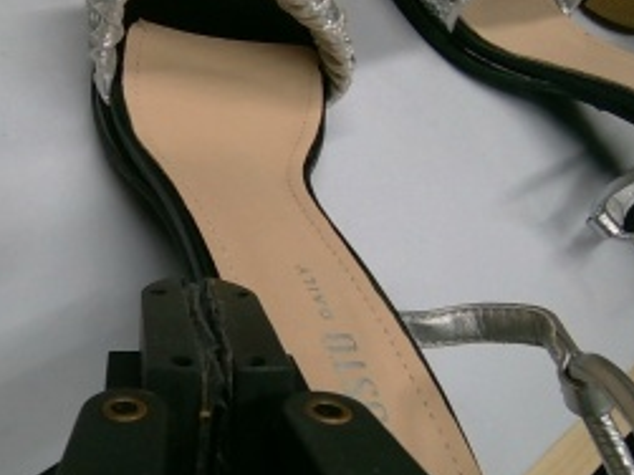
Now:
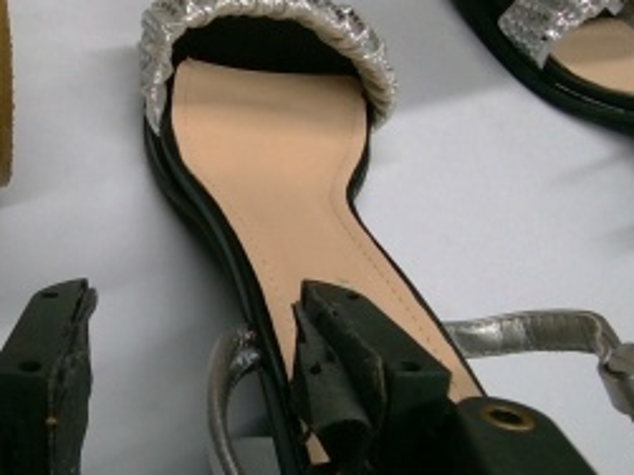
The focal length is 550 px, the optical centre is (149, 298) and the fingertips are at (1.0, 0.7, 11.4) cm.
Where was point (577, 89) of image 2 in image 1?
[485, 55]
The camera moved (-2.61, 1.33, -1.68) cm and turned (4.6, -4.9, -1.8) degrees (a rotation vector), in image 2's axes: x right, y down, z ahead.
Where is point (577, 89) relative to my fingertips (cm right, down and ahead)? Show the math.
Match in image 1: (485, 55)
Lens distortion: small
Corrected for the turn = (485, 55) rotated by (-4.6, 4.9, 1.8) degrees = (548, 105)
Disparity in x = 548 - 577 = -29 px
Pixels from centre = 548 - 149 = 399 px
Depth = (focal length * move right - pixels from centre * move ahead) / disparity = (550 * (-2.61) - 399 * (-1.68)) / (-29) = (-1435.5 - (-670.32)) / (-29) = -765.18 / (-29) = 26.4 cm
Right of the camera: about 20.7 cm
Down from the camera: about -10.1 cm
From the fingertips = (right, down, depth) - fingertips = (20.7, -10.1, 26.4) - (1.0, 0.7, 11.4) = (19.7, -10.8, 15.0) cm
Between the fingers? no
